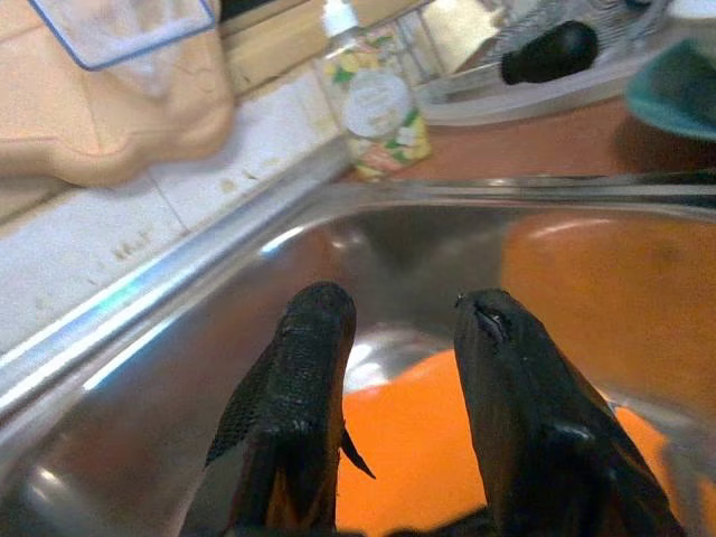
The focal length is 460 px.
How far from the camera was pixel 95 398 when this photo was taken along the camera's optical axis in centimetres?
32.0

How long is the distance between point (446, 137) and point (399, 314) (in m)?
0.19

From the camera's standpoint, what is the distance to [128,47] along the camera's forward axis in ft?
1.13

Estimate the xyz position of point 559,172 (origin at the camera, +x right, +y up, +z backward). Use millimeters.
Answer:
(136, 67, -308)

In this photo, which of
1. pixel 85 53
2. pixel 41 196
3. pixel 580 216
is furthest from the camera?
pixel 41 196

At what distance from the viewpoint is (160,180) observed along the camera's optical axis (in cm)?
42.2

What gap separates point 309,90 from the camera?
50.8 cm

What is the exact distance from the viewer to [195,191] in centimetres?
44.3

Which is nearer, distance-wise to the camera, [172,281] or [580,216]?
[580,216]

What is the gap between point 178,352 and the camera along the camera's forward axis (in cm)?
35.4

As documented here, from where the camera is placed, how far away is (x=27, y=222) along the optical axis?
365mm

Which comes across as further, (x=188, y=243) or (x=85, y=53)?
(x=188, y=243)

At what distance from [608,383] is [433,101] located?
1.143ft

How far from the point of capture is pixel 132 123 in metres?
0.39

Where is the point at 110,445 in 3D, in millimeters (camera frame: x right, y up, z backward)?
(-178, -124, -318)

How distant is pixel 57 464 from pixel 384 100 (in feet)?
1.22

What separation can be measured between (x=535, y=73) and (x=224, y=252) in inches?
12.69

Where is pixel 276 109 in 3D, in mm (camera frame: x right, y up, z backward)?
(-91, 174, -486)

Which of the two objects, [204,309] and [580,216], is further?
[204,309]

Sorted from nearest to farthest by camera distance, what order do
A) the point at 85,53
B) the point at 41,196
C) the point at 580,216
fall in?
the point at 580,216 < the point at 85,53 < the point at 41,196

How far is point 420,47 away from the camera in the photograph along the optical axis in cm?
52.7

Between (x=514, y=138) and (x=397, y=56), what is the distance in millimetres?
127

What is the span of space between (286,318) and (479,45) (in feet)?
1.63
